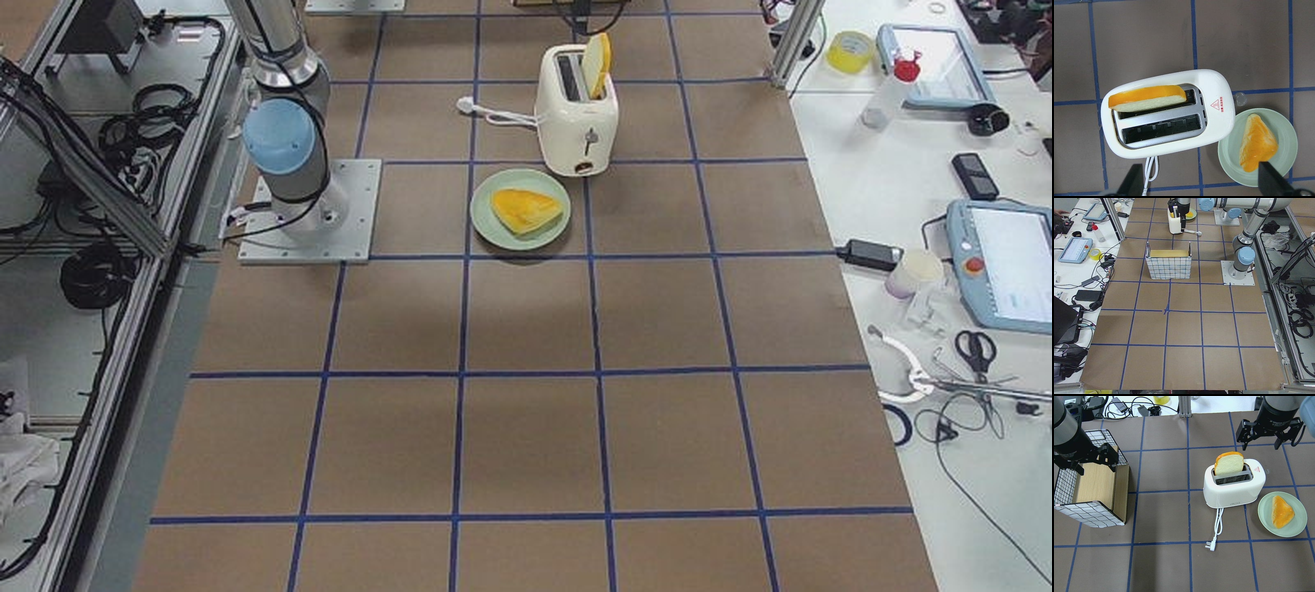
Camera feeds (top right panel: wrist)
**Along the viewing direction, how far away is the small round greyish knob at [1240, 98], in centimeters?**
47.2 cm

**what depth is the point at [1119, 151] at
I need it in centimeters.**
30.7 cm

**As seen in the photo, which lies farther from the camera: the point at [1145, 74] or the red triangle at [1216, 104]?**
the point at [1145, 74]

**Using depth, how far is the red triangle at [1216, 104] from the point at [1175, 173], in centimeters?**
27.1 cm

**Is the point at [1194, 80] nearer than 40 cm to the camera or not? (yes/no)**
yes

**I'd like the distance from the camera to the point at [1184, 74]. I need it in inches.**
12.2 in

